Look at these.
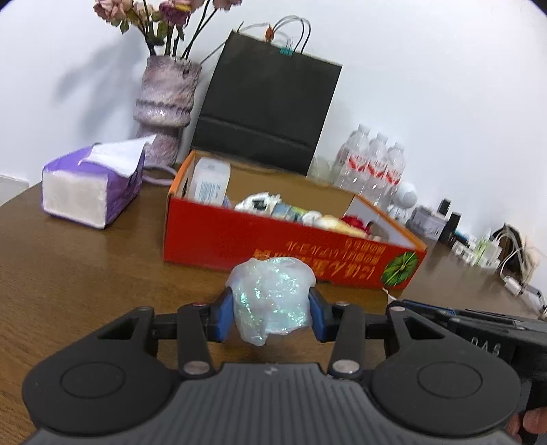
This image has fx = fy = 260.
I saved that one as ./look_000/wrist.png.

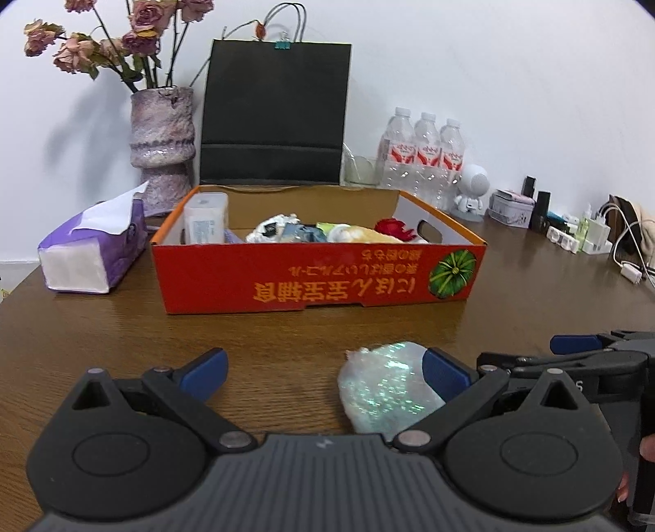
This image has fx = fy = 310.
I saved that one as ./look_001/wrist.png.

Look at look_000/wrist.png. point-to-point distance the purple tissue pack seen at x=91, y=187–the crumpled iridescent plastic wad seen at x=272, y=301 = 23 cm
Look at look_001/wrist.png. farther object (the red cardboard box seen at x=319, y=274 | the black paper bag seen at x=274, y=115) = the black paper bag
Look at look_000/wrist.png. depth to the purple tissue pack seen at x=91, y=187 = 22 cm
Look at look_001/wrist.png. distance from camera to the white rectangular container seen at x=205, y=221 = 28 cm
